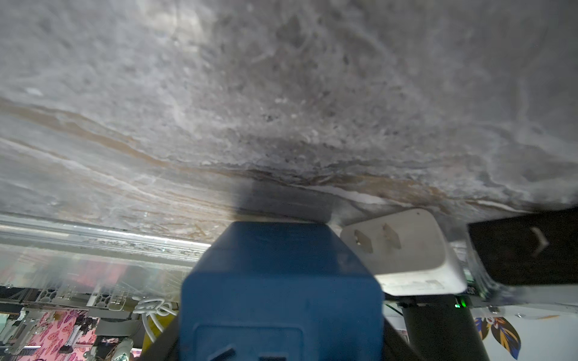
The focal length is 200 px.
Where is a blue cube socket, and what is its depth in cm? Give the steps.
Location: (281, 297)
Endpoints: (181, 291), (381, 291)
Span in pixels = 381 - 181 = 200 px
Actual span ~ 6.1 cm
Depth = focal length * actual span / span in pixels = 200 * 6.1 / 200 = 6.1 cm
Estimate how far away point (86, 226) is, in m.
0.138
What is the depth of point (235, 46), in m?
0.046
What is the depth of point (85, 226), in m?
0.137
